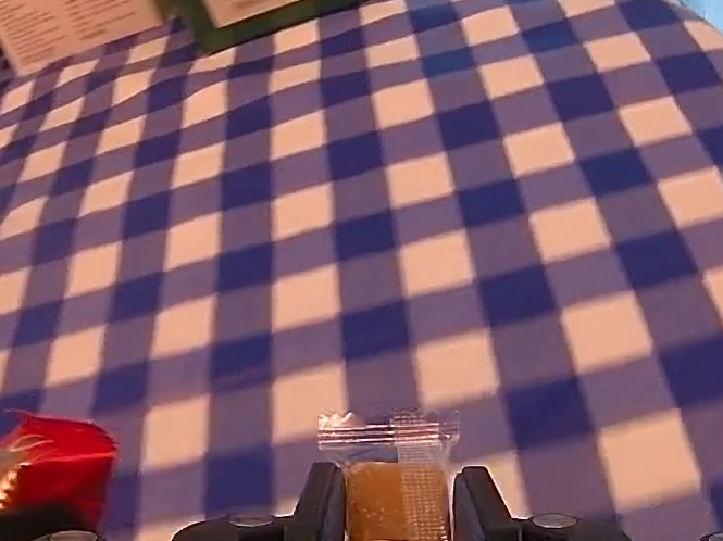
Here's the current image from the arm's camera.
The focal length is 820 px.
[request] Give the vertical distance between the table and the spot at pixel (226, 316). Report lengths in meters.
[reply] 0.000 meters
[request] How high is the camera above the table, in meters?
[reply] 0.236 meters
